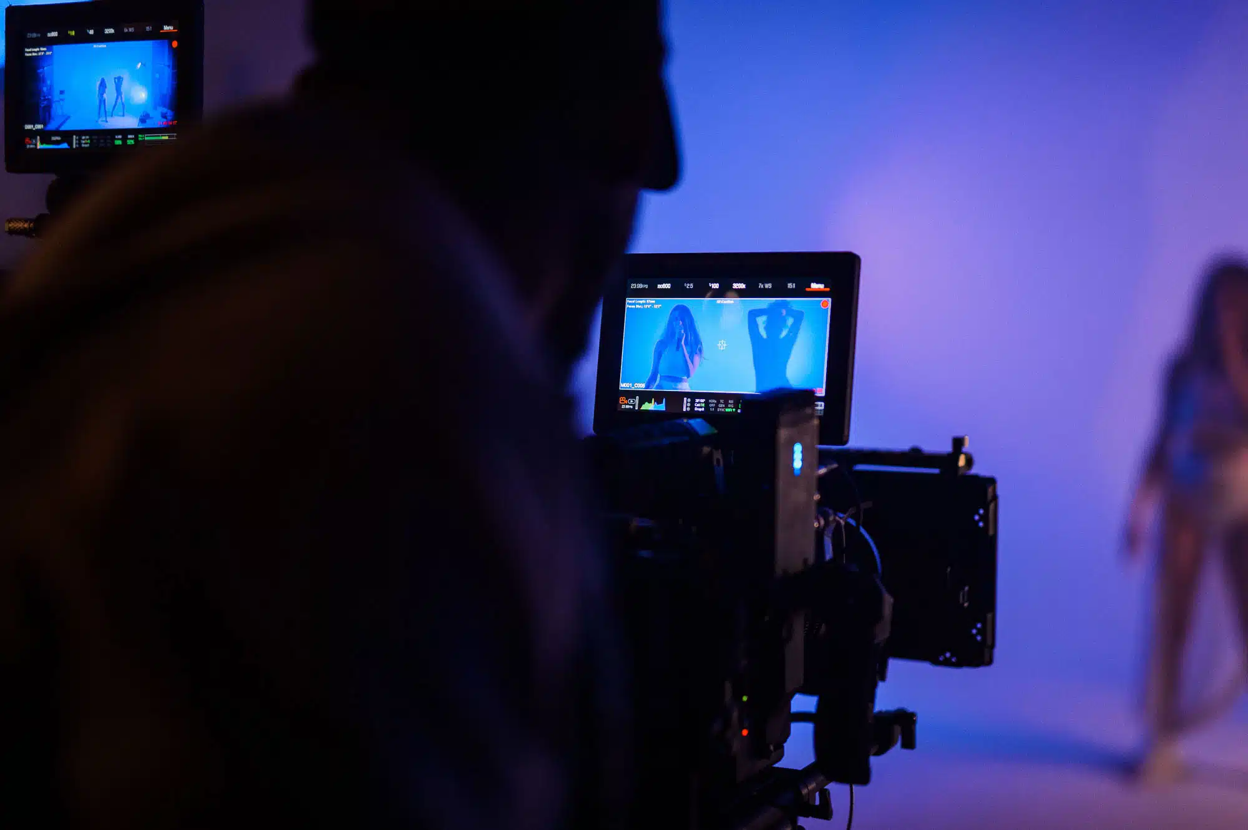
> How far off is the spot at (1139, 309) from the camera support rod seen at (905, 459)? Give it in metres. Answer in JSON.
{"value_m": 0.76}
> Does the on-camera monitor seen at (726, 335) or the spot at (17, 71) sit farther from the camera? Answer in JSON.
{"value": "spot at (17, 71)"}
> the camera support rod seen at (905, 459) further than 2.6 m from cam
Answer in JSON.
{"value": false}
> Determine the distance from the on-camera monitor seen at (726, 335) to the spot at (349, 464). Give it in metres. Answer in JSON.
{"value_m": 0.69}
> How much distance separates the camera from the spot at (891, 2)? Give it in metres. Answer in JSON.
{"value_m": 1.82}
